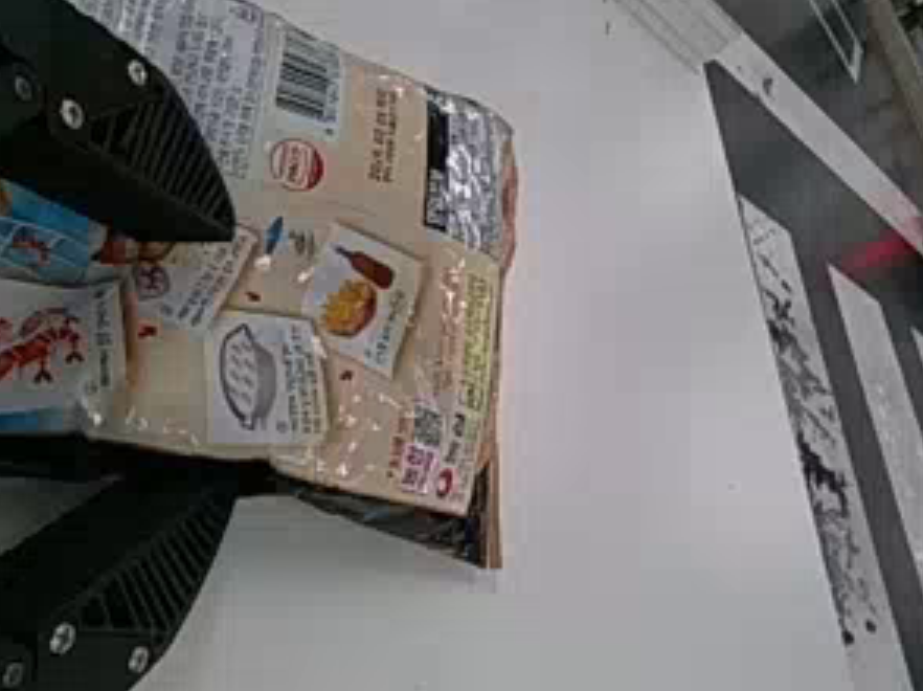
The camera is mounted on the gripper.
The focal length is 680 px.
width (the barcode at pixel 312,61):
0.6 inches.
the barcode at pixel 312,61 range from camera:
8.0 inches.
